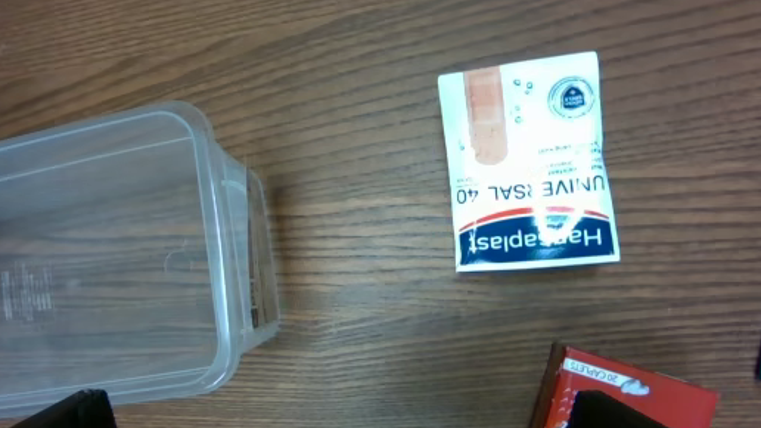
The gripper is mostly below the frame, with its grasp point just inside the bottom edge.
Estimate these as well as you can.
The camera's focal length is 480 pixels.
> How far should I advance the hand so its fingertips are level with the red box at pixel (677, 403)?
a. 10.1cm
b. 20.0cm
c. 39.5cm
a. 10.1cm
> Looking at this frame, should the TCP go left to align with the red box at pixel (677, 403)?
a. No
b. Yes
a. No
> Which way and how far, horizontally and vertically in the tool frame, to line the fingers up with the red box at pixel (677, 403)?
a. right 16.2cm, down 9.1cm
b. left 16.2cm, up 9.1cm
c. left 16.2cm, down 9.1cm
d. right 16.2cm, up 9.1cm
a. right 16.2cm, down 9.1cm
